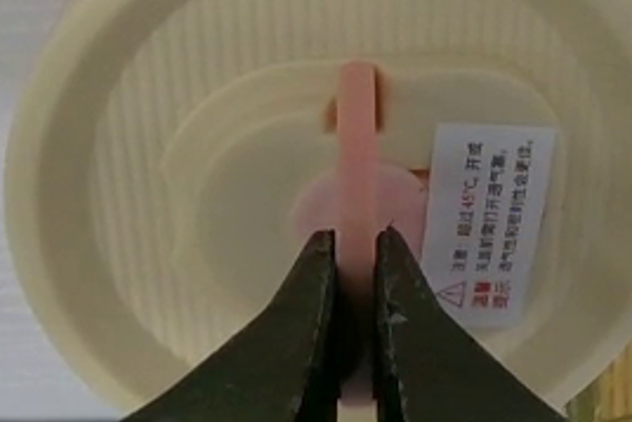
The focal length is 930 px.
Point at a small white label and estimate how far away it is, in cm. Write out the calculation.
Location: (486, 192)
Opposite edges: (424, 218), (539, 233)
Span in the image = √((539 − 424)² + (233 − 218)²) = 116 px
True span ≈ 2.1 cm
Depth = focal length × true span ÷ span in the image = 930 × 2.1 ÷ 116 = 16.8 cm
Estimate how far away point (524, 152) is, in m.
0.157
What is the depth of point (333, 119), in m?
0.150
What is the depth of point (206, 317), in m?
0.164
